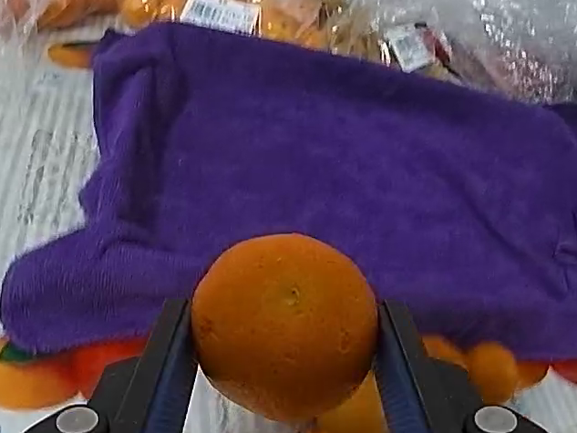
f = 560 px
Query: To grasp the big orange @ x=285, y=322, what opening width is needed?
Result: 3.7 cm
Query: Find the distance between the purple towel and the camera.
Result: 35.6 cm
